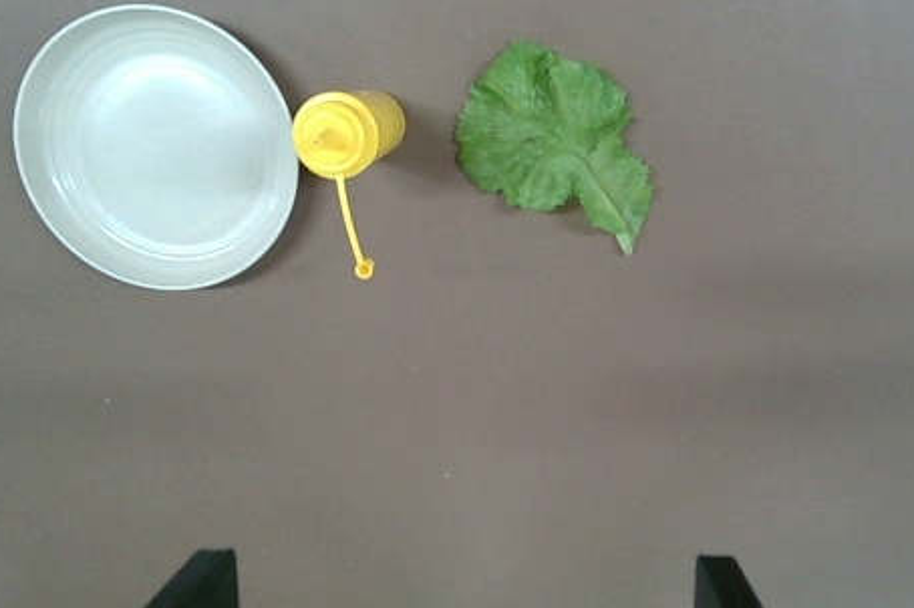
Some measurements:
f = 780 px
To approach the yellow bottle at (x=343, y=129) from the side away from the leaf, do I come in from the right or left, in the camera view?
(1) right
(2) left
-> 2
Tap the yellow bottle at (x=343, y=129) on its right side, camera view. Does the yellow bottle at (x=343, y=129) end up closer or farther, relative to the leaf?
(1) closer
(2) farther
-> 2
